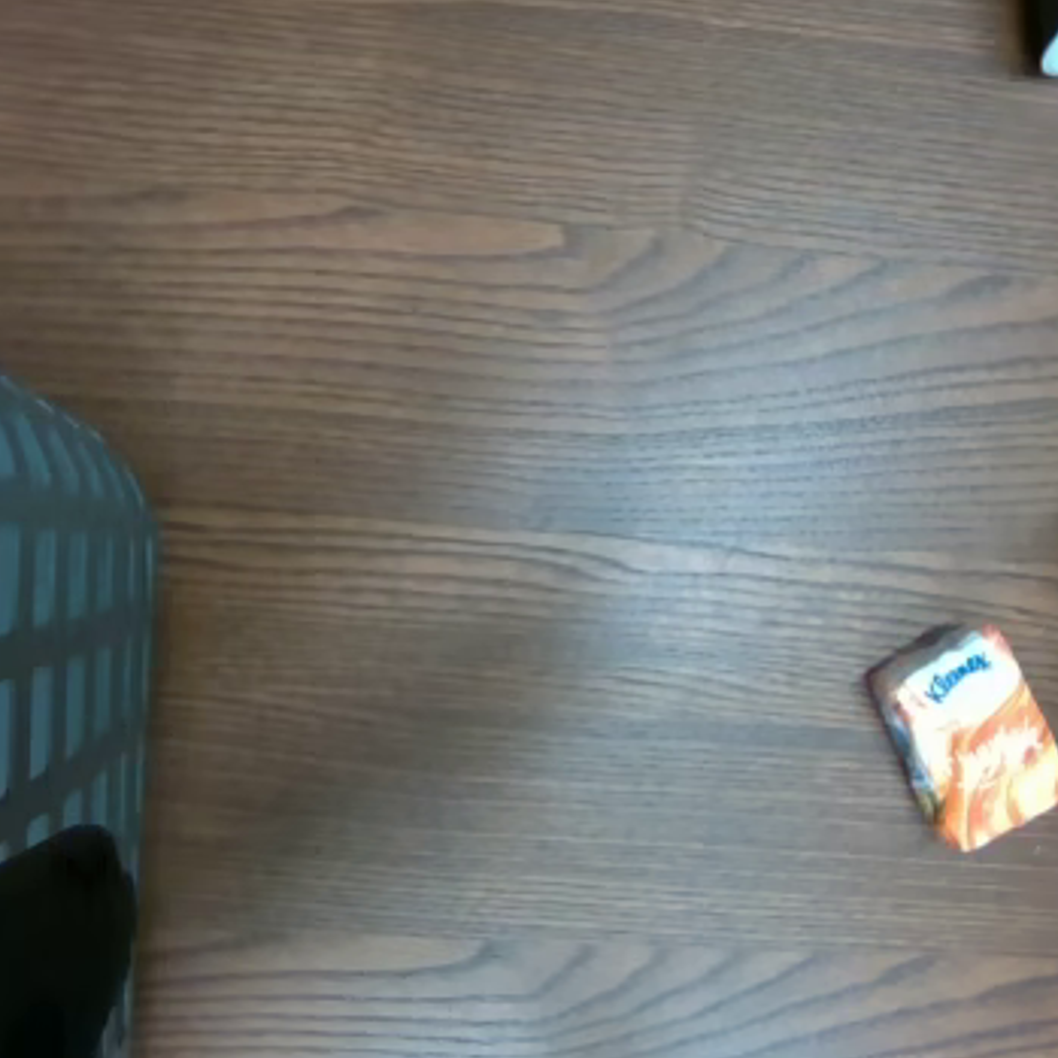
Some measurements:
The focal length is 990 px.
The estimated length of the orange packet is 79mm.
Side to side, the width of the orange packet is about 55mm.
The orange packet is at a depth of 375mm.
